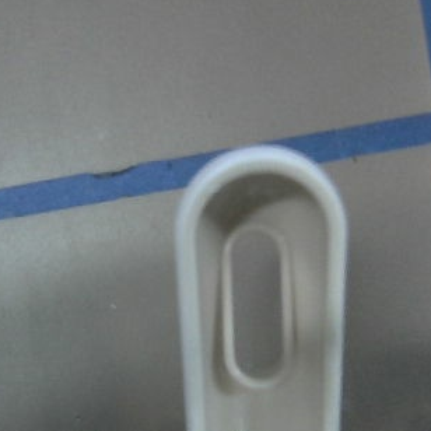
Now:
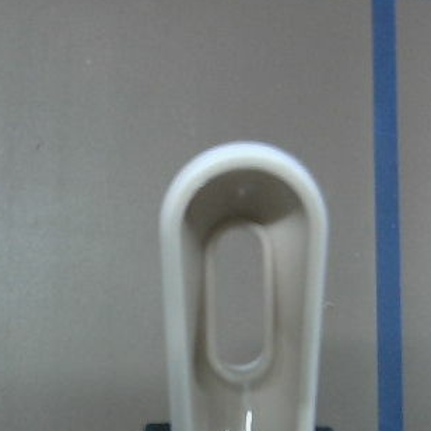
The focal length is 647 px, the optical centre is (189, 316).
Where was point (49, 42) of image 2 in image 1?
[56, 267]
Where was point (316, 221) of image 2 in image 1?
moved
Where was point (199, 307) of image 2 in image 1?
moved
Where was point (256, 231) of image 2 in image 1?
moved
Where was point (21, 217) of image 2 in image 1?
out of view
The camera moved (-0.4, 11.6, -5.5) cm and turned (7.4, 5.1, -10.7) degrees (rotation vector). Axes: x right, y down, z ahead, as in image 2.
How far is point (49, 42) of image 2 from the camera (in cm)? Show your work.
Same point in image 1: (56, 267)
Lens distortion: small
Without the rotation = (56, 267) rotated by (-7.4, -5.1, 10.7) degrees = (-1, 320)
Parallax in y = 320 - 42 = 278 px
Pixels from centre = 320 - 316 = 4 px
Depth = (focal length * move down - pixels from centre * move ahead) / parallax = (647 * 11.6 - 4 * (-5.5)) / 278 = (7505.2 - (-22)) / 278 = 7527.2 / 278 = 27.1 cm
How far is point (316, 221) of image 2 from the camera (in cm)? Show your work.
Same point in image 1: it moved, so can't triangulate
Depth by eye ≈ 15.0 cm
